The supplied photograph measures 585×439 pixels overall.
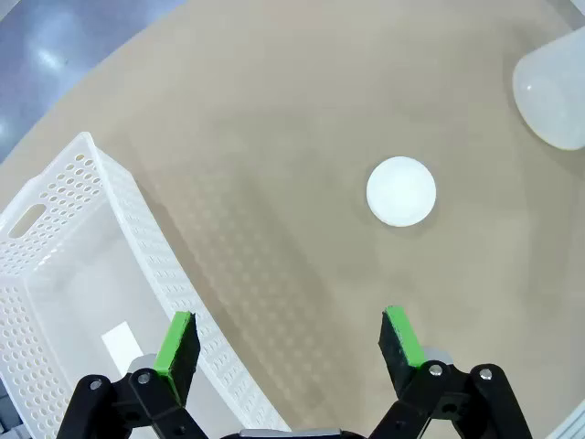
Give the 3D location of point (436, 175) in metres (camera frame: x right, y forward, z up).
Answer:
(0.118, 0.250, 0.041)

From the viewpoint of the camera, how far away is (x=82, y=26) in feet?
4.26

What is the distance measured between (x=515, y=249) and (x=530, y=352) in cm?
9.5

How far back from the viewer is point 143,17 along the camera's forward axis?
1.24 meters

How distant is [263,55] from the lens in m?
0.28

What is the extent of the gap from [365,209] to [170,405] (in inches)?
8.01

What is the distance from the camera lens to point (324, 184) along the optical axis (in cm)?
25.8

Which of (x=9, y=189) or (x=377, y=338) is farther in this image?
(x=9, y=189)

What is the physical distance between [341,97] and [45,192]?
0.854 feet

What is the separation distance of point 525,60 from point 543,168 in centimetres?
12.2

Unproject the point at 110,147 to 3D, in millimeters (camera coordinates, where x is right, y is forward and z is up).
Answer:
(-177, 284, 76)

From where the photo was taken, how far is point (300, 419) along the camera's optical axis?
0.774 ft

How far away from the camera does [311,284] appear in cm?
25.0

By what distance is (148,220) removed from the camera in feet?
0.83

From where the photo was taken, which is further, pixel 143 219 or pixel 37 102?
pixel 37 102

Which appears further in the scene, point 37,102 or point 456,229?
point 37,102

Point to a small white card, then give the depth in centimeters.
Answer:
(123, 343), 25.6 centimeters

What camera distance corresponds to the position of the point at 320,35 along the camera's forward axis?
0.28 meters
